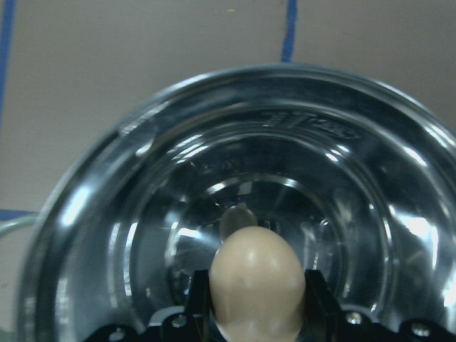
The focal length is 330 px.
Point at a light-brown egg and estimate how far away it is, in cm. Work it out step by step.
Location: (257, 279)
Edges: (210, 283), (304, 283)
Apparent span = 304 − 210 = 94 px
True span ≈ 4.0 cm
Distance from the camera = focal length × true span ÷ apparent span = 330 × 4.0 ÷ 94 = 14.0 cm
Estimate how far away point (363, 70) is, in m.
0.291
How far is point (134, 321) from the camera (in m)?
0.209
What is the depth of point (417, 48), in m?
0.293
